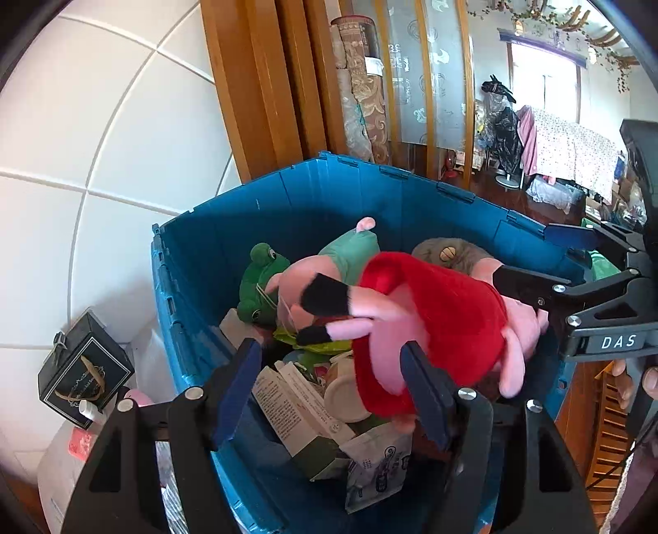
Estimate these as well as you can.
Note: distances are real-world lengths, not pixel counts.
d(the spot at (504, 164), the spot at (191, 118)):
3524 millimetres.
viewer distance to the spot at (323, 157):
508 millimetres.
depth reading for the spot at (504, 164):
2499 millimetres.
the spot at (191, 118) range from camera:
537 millimetres.
